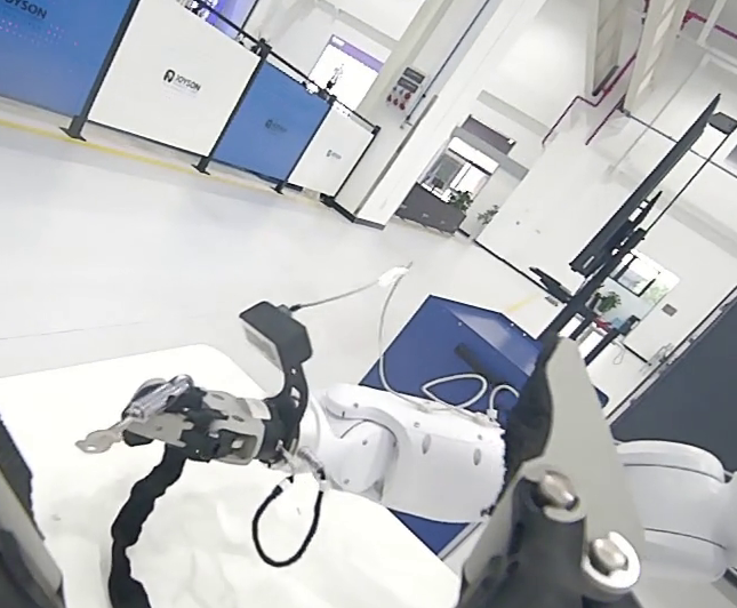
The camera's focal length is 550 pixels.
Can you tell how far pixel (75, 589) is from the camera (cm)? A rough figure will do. 41 centimetres
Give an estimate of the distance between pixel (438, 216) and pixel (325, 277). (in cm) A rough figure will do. 376 centimetres
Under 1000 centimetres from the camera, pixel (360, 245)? Yep
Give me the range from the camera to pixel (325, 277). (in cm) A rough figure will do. 413 centimetres
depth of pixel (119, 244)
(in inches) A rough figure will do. 97 inches
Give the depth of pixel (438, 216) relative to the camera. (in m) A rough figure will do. 7.55 metres
